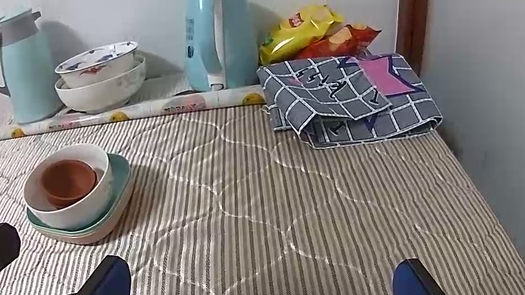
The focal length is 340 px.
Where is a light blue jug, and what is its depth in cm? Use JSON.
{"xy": [222, 48], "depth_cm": 57.8}
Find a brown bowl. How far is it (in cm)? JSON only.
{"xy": [67, 181], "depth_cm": 39.0}
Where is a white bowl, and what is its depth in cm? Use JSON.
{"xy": [83, 212], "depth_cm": 34.4}
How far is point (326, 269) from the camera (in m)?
0.340
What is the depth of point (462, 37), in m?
0.550
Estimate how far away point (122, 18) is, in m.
0.658
